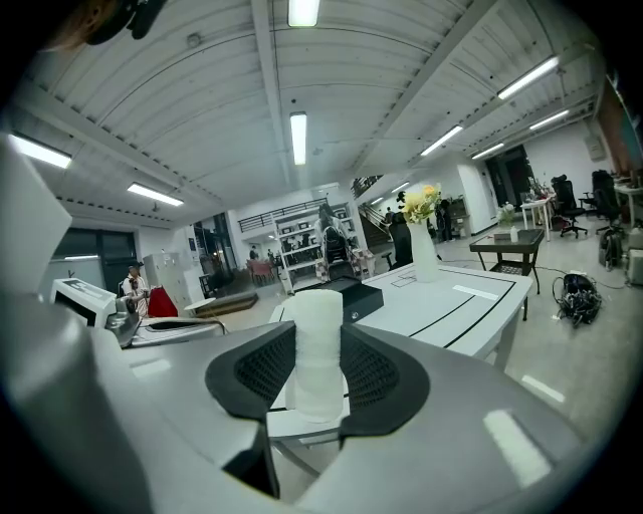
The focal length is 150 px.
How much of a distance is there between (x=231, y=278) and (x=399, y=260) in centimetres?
463.8

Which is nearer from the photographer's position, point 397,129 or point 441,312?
point 441,312

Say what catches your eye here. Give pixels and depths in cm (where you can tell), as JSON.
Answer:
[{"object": "small white cylinder", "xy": [318, 346]}, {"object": "box", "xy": [353, 295], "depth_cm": 51.9}]

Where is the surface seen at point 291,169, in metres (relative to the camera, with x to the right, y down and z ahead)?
(-0.675, -1.910, 3.228)

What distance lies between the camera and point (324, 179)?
3.983 m

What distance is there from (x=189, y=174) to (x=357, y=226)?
3.929 meters

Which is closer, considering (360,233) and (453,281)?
(453,281)

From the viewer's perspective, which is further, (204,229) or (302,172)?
(204,229)

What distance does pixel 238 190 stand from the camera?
11.130 feet

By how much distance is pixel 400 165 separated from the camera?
4.005 metres

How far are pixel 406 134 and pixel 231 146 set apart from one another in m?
3.518

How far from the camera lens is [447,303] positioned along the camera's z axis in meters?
0.328

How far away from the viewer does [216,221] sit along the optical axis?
418.3 centimetres

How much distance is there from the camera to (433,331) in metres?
0.260

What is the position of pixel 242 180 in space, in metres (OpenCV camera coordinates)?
(-1.769, -1.606, 3.009)

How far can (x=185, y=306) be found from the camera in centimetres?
298.0

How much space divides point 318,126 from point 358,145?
118.4cm

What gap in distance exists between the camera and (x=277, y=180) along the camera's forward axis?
354.6 cm
